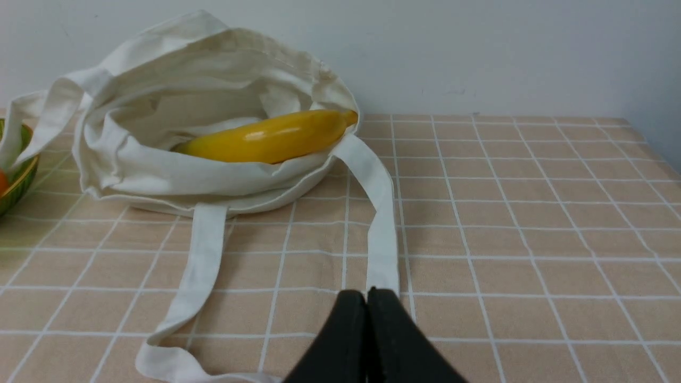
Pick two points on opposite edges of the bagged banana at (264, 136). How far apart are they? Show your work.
Real span ≈ 3.9 cm
Edges: (261, 121), (272, 164)
Apparent span = √((272 - 261)² + (164 - 121)²) = 44 px
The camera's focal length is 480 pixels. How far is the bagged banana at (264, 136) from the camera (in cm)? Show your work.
Distance = focal length · real span / apparent span = 480 · 3.9 / 44 = 42.5 cm
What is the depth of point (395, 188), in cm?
47.7
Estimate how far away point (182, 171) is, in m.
0.379
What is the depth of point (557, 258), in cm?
39.2
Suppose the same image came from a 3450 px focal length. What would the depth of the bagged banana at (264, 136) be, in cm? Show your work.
Distance = focal length · real span / apparent span = 3450 · 3.9 / 44 = 305.8 cm
